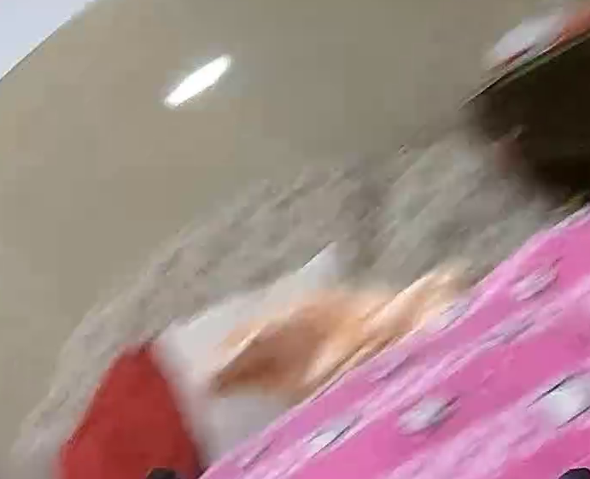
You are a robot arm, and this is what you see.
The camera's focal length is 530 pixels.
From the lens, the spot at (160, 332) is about 41.4 inches away.
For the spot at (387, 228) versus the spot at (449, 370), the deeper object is the spot at (387, 228).
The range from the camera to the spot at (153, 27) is 52.7 inches.
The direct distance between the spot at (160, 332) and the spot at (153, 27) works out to 32.9 inches.
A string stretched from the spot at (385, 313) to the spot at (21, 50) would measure 54.0 inches.
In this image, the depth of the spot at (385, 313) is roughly 29.5 inches.
